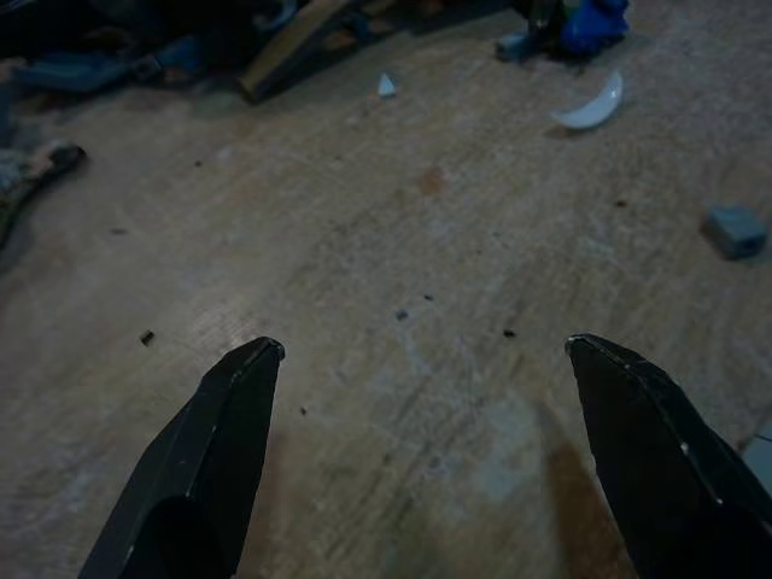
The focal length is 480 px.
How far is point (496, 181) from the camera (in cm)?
18.6
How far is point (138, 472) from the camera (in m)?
0.069
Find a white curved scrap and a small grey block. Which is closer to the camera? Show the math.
White curved scrap: at (590, 107), depth ≈ 19.9 cm
Small grey block: at (735, 229), depth ≈ 14.7 cm
Comparison: 14.7 < 19.9
Closer: small grey block
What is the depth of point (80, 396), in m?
0.166
